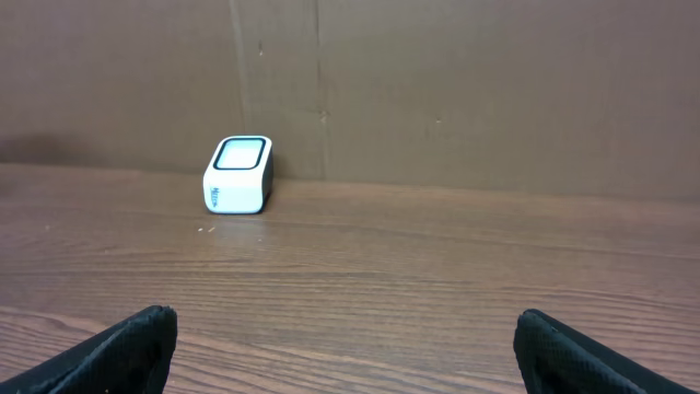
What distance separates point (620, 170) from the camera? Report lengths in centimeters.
53.6
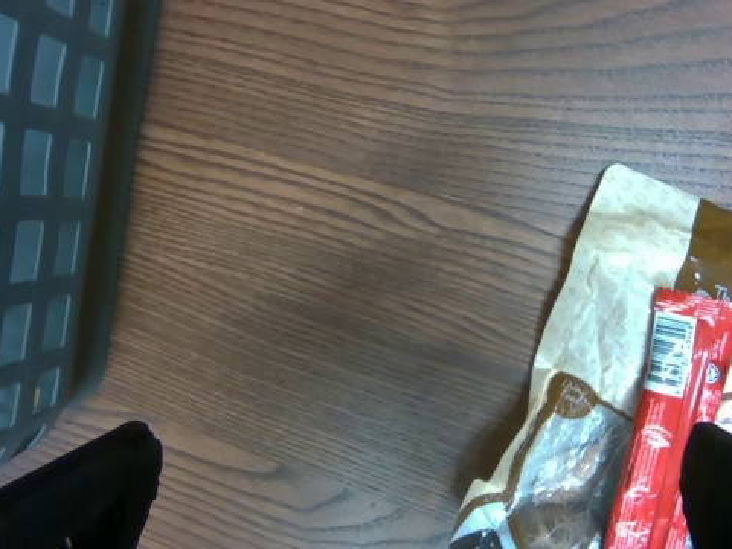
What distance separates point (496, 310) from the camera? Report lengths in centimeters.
24.1
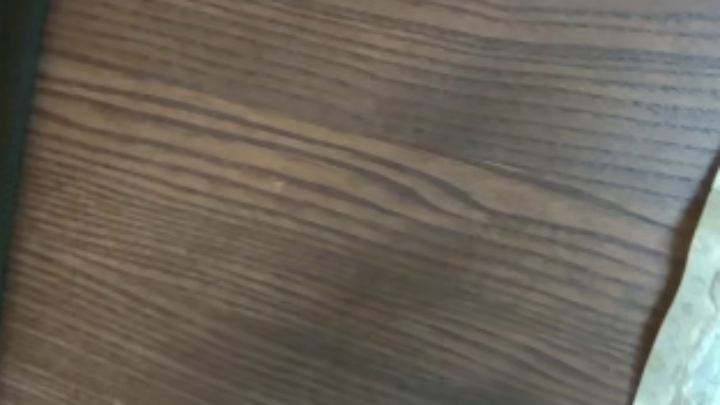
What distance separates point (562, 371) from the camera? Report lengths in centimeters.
24.0
